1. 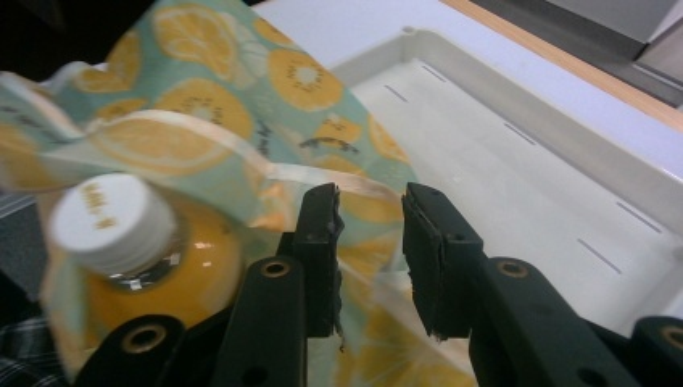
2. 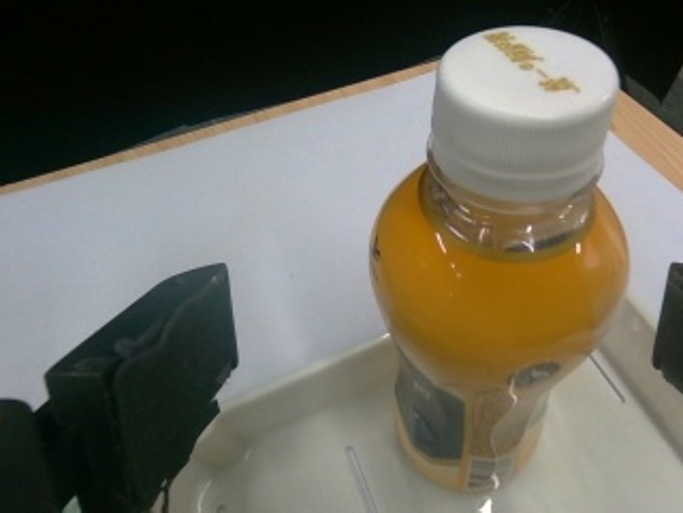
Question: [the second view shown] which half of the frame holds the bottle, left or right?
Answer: right

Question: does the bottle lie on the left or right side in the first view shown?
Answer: left

